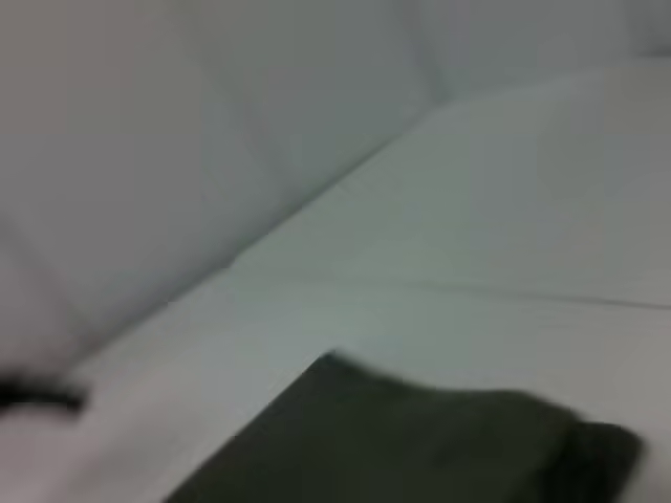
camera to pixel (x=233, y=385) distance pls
about 0.604 m
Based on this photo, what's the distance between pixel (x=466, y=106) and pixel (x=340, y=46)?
about 0.236 m
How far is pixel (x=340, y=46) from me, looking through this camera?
about 1.047 m
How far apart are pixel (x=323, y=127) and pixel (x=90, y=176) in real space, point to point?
about 0.384 m
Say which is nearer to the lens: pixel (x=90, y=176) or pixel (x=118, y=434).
pixel (x=118, y=434)
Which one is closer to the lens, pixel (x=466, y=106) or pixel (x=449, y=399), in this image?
pixel (x=449, y=399)
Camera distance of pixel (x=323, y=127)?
about 1.038 m
